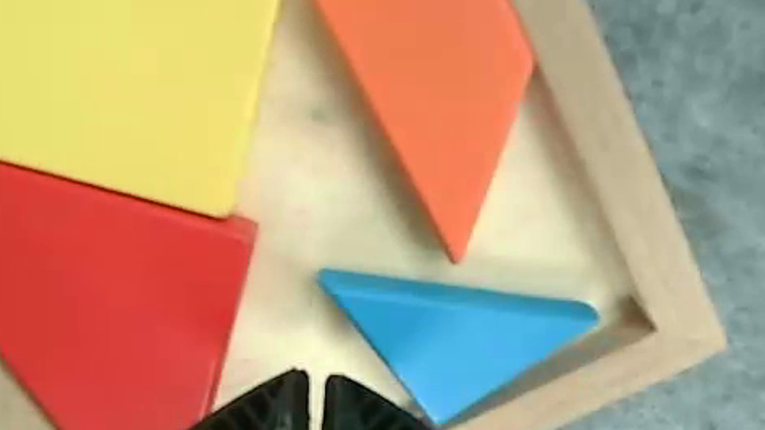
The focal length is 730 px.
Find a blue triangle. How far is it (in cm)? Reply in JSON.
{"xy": [461, 328], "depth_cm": 12.6}
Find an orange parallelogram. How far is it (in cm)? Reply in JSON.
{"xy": [427, 46], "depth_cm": 10.8}
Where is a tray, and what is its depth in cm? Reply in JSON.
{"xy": [597, 112], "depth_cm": 11.4}
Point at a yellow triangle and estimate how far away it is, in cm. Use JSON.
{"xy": [94, 28], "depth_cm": 10.6}
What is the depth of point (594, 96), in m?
0.113
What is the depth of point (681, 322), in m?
0.126
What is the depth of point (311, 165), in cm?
12.2
